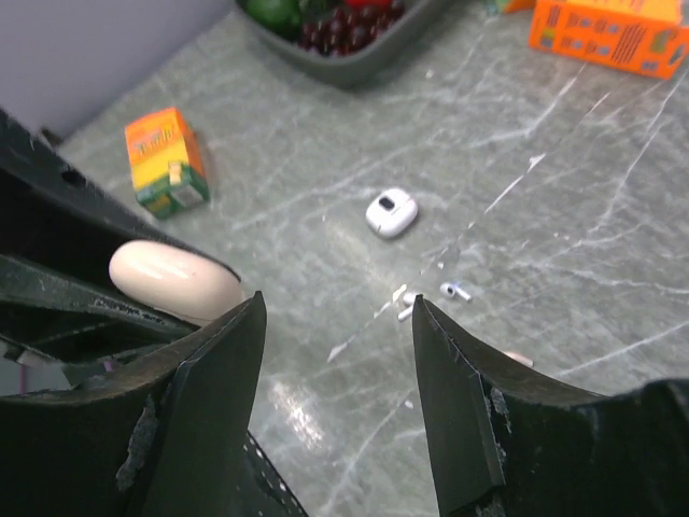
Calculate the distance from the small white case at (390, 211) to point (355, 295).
9.6 cm
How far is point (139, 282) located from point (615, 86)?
54.0 cm
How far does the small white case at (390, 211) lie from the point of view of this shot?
44.9 cm
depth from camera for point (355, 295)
44.6 cm
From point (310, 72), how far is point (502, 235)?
31.8 cm
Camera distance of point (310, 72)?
54.5 cm
